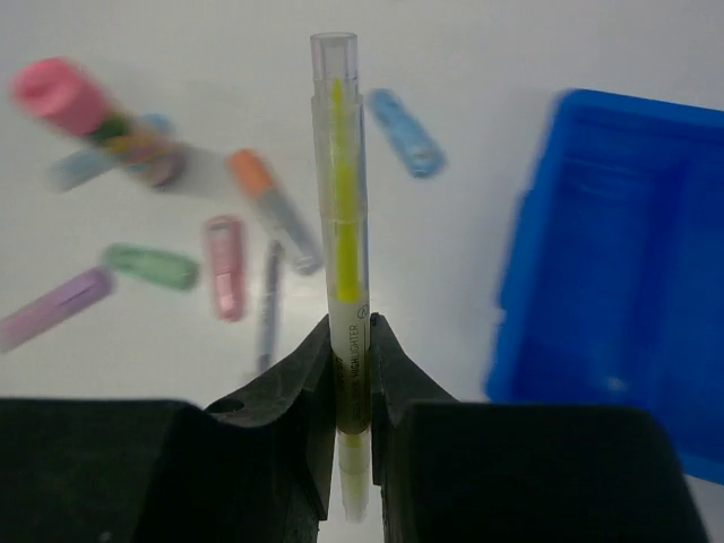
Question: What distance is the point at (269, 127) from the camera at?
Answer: Roughly 38.4 centimetres.

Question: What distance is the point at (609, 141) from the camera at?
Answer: Roughly 29.0 centimetres.

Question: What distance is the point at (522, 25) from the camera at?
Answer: Roughly 36.9 centimetres.

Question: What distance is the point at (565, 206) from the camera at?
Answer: Roughly 33.1 centimetres.

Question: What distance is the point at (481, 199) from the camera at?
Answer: Roughly 34.4 centimetres.

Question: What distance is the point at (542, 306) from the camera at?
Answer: Roughly 32.0 centimetres.

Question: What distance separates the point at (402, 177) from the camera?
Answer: Roughly 35.7 centimetres.

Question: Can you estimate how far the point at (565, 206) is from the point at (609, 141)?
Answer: Roughly 5.6 centimetres.

